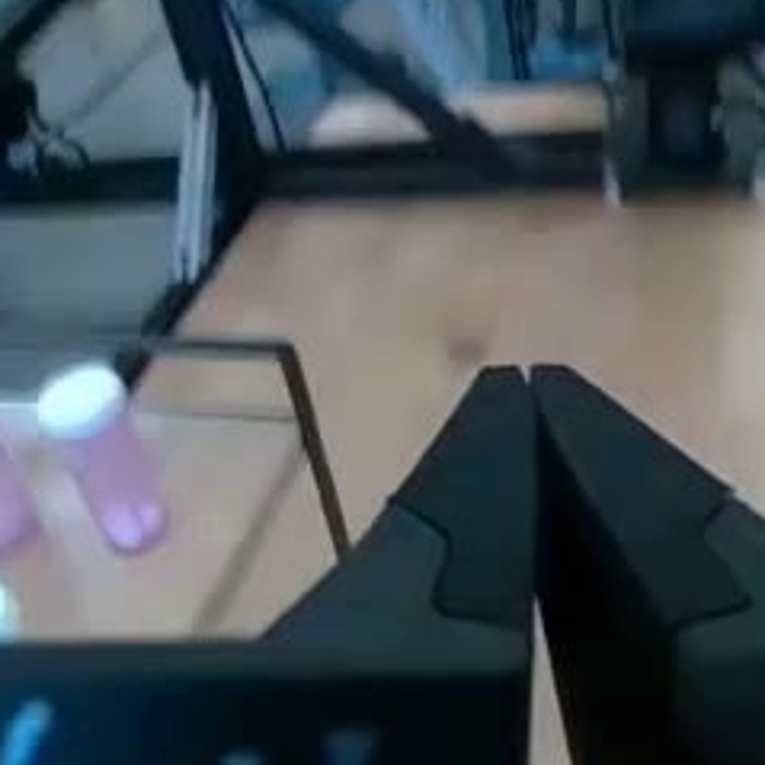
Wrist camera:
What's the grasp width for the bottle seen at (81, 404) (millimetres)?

24

